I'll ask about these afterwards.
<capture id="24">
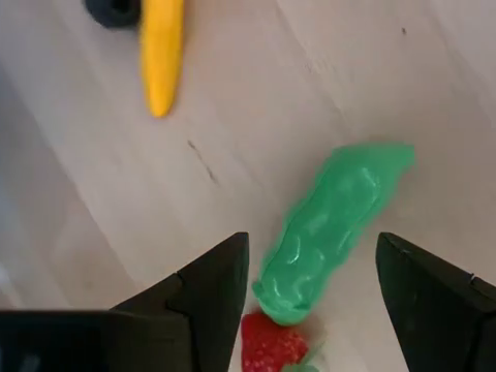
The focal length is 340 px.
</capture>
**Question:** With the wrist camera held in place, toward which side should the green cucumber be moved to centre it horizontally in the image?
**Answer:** left

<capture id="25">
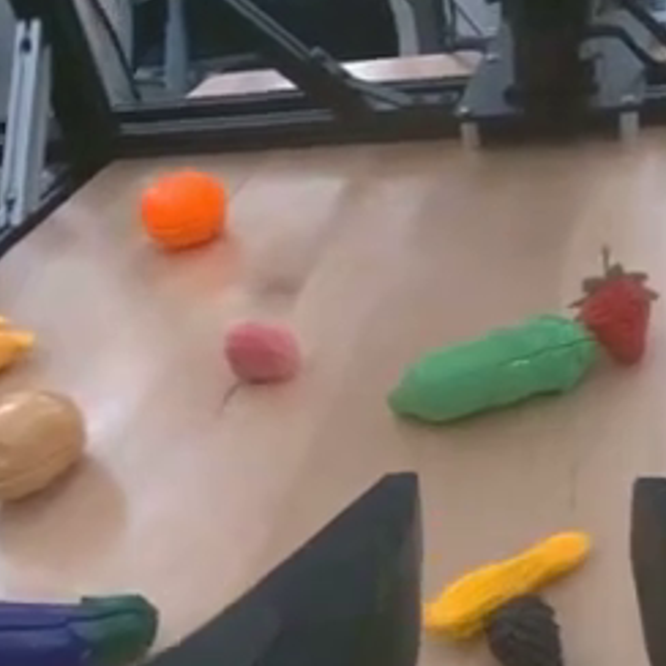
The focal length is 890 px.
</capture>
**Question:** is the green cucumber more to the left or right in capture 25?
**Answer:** right

